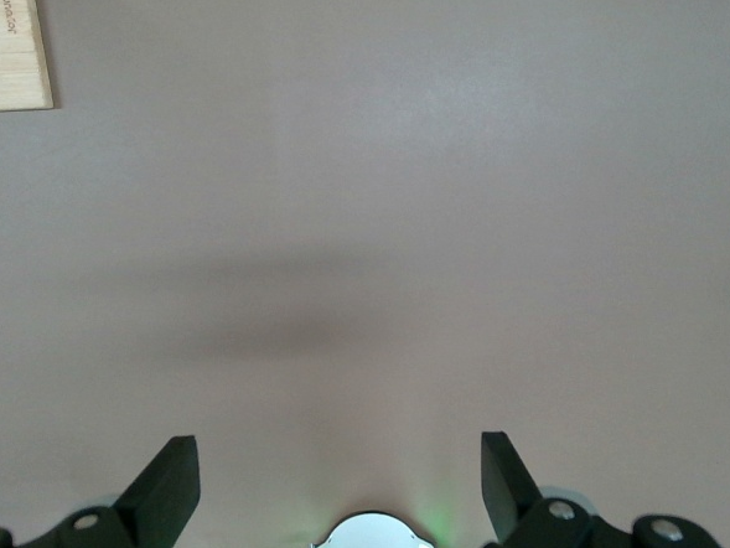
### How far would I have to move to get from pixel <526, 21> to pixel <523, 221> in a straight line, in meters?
They're about 0.245 m apart.

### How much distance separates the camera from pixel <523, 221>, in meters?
Around 0.626 m.

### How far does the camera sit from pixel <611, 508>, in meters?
It's about 0.711 m away.

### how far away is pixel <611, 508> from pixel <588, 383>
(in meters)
I'd say 0.209 m.

